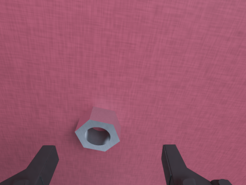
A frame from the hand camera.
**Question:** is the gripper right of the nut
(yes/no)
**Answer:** Yes.

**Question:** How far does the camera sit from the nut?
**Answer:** 191 mm.

